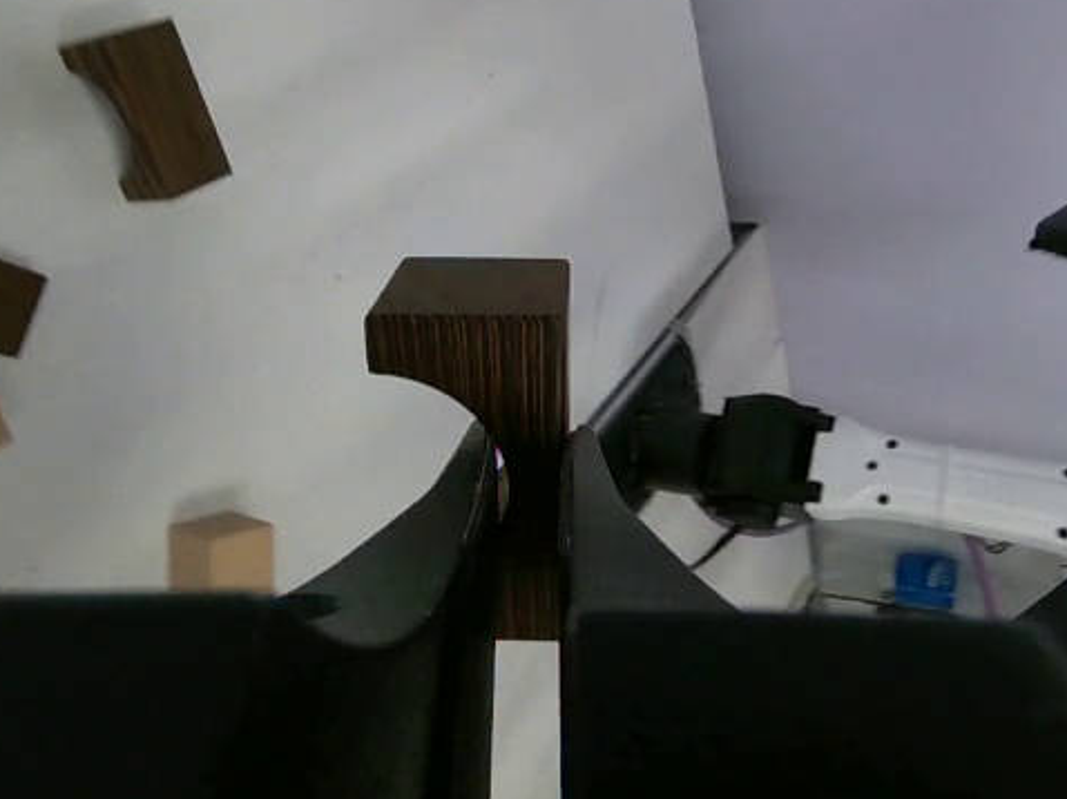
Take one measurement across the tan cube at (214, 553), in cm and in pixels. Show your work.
Real size ≈ 4.0 cm
Opposite edges: (170, 553), (273, 553)
Apparent size = 273 - 170 = 103 px
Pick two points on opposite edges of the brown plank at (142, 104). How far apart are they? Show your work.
Real size ≈ 5.7 cm
Opposite edges: (115, 35), (179, 194)
Apparent size = √((179 - 115)² + (194 - 35)²) = 171 px
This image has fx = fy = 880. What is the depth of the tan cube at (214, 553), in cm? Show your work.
Depth = focal length × real size / apparent size = 880 × 4.0 / 103 = 34.2 cm
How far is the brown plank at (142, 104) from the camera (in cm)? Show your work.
Depth = focal length × real size / apparent size = 880 × 5.7 / 171 = 29.3 cm
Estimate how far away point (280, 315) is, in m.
0.39
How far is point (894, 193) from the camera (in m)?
0.77
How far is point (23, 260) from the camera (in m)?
0.30
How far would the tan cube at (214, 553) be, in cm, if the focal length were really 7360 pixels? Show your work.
Depth = focal length × real size / apparent size = 7360 × 4.0 / 103 = 285.8 cm
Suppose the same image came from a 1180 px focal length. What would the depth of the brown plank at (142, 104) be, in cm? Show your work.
Depth = focal length × real size / apparent size = 1180 × 5.7 / 171 = 39.3 cm
